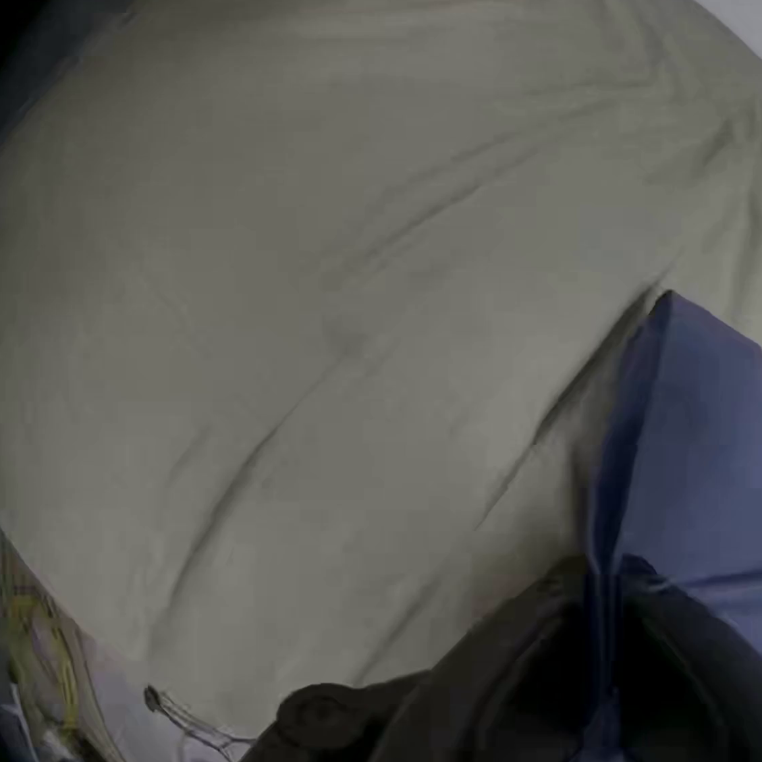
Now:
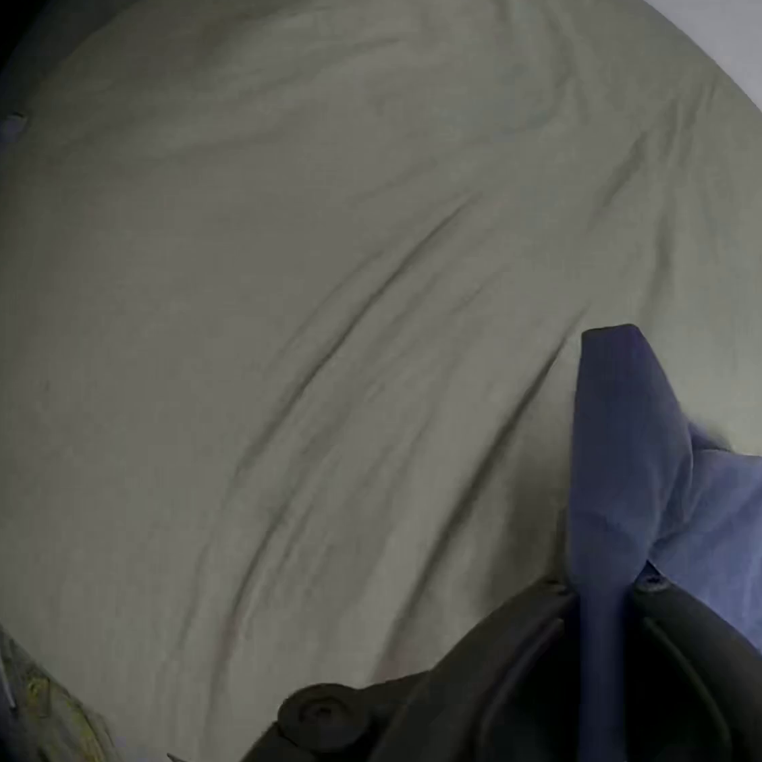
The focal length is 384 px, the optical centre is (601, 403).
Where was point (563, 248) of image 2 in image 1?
[668, 190]
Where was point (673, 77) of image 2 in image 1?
[749, 81]
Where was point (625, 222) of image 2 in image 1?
[721, 185]
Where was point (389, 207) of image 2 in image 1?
[504, 113]
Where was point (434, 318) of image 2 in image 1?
[546, 213]
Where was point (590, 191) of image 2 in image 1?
[689, 151]
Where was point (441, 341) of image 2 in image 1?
[551, 235]
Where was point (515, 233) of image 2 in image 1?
[624, 165]
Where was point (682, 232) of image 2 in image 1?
out of view
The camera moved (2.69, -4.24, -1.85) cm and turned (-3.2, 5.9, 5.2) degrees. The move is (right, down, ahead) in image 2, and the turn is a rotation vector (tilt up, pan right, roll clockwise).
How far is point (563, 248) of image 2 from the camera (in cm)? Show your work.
Match in image 1: (668, 190)
Lens distortion: too large to triangulate
Depth by eye ≈ 19.9 cm
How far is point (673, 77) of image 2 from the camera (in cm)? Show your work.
Match in image 1: (749, 81)
Lens distortion: too large to triangulate
Depth by eye ≈ 40.5 cm
